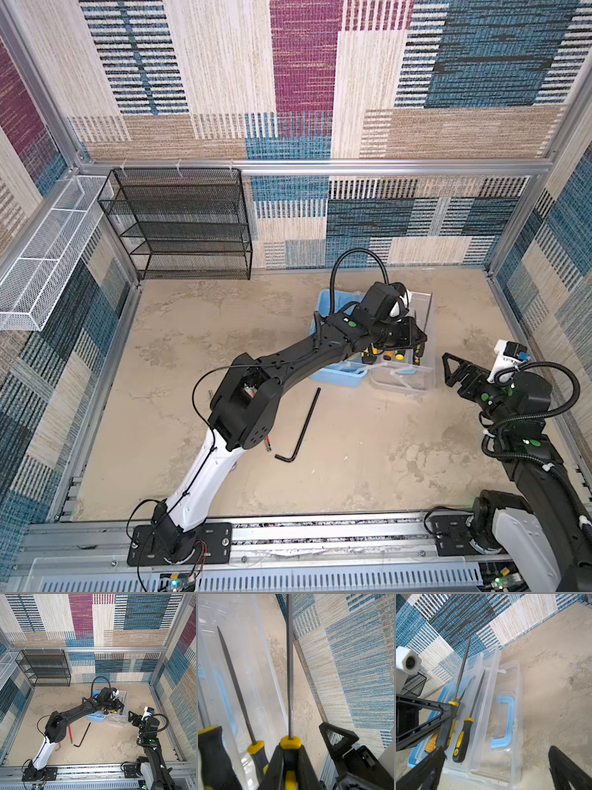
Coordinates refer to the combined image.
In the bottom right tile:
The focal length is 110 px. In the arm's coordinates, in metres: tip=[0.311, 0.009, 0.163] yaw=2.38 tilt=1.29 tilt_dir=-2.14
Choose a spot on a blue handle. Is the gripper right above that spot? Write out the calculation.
Blue handle: at (510, 722)
Going straight down, the gripper lands at: (544, 777)
Gap right in the image ≈ -0.048 m
Gap up in the image ≈ 0.106 m
Image right, in the arm's axes = (cos(yaw), sin(yaw)) = (cos(2.38), sin(2.38)) = (-0.724, 0.690)
Image up, in the arm's axes = (-sin(yaw), cos(yaw)) = (-0.690, -0.724)
Move = gap right * image right + gap up * image up = -0.048 * (-0.724, 0.690) + 0.106 * (-0.690, -0.724) = (-0.038, -0.110) m
New position = tip + move = (0.311, 0.009) + (-0.038, -0.110) = (0.273, -0.101) m
Distance to move = sqrt((-0.038)^2 + (-0.110)^2) = 0.116 m
Lined up (within 0.02 m)? 0.116 >= 0.02, so no
